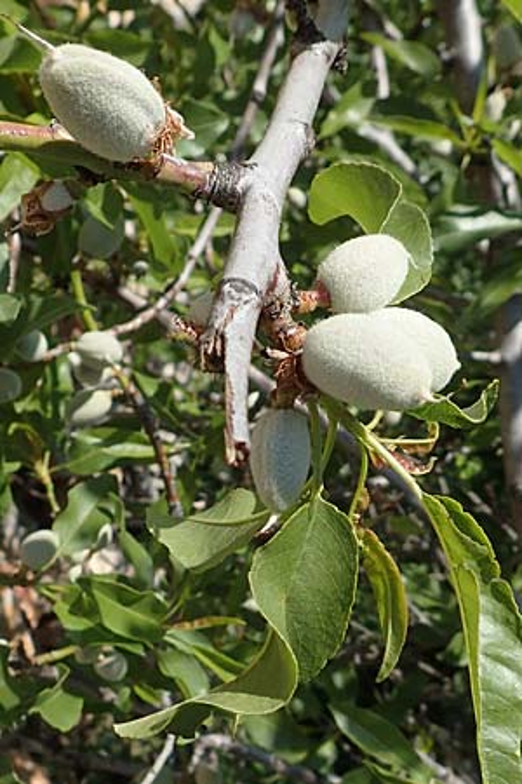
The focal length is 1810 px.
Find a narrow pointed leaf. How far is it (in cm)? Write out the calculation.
Location: (228, 696)
Opposite edges: (122, 736), (296, 668)
Span in the image = sqrt((296 - 122)**2 + (736 - 668)**2) = 187 px
Physical span ~ 3.7 cm
Distance = focal length * physical span / span in the image = 1810 * 3.7 / 187 = 35.8 cm
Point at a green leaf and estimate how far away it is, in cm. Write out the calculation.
Location: (308, 582)
Opposite edges: (303, 680), (314, 502)
Span in the image = sqrt((314 - 303)**2 + (680 - 502)**2) = 178 px
Physical span ~ 3.5 cm
Distance = focal length * physical span / span in the image = 1810 * 3.5 / 178 = 35.6 cm
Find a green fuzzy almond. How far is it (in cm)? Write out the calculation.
Location: (366, 363)
Opposite edges: (305, 340), (430, 387)
Span in the image = sqrt((430 - 305)**2 + (387 - 340)**2) = 134 px
Physical span ~ 2.5 cm
Distance = focal length * physical span / span in the image = 1810 * 2.5 / 134 = 33.8 cm
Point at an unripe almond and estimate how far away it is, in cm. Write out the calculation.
Location: (107, 103)
Opposite edges: (44, 60), (190, 135)
Span in the image = sqrt((190 - 44)**2 + (135 - 60)**2) = 164 px
Physical span ~ 3.2 cm
Distance = focal length * physical span / span in the image = 1810 * 3.2 / 164 = 35.3 cm
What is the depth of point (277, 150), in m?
0.38
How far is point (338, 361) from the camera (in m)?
0.34
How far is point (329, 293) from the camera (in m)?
0.37
